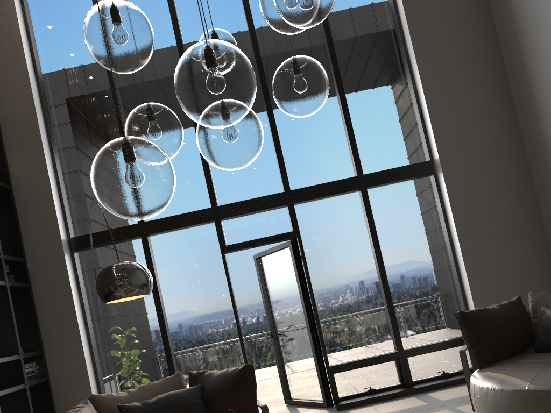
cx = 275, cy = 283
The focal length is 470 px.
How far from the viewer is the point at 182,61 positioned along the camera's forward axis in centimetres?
130

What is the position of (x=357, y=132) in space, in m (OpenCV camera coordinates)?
(0.96, -1.77, 5.53)

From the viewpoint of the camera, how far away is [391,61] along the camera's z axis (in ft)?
18.3

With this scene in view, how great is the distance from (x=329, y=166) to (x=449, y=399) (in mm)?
2869

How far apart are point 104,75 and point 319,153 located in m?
2.71

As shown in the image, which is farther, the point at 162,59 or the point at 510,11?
the point at 162,59

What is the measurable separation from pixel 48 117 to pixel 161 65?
1445 millimetres

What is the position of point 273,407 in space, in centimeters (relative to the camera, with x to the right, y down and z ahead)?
(-2, 159, 602)

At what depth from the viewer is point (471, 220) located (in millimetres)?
5208

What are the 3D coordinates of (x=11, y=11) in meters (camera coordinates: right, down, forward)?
(-2.99, -3.07, 5.32)

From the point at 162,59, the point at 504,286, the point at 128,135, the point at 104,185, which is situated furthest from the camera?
the point at 162,59

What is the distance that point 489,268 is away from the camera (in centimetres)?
518

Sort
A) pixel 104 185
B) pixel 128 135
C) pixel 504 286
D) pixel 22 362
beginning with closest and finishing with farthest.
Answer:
pixel 104 185
pixel 128 135
pixel 22 362
pixel 504 286

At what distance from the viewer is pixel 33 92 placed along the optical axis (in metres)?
5.29

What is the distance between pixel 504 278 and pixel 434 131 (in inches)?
71.2

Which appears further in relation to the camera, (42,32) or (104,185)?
(42,32)

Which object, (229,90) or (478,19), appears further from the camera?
(478,19)

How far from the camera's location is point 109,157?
126 centimetres

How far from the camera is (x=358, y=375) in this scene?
17.6 ft

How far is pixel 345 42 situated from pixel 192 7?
1869 mm

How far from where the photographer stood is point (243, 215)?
5467 mm

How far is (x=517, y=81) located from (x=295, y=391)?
14.2ft

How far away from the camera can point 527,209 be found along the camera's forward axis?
17.1ft
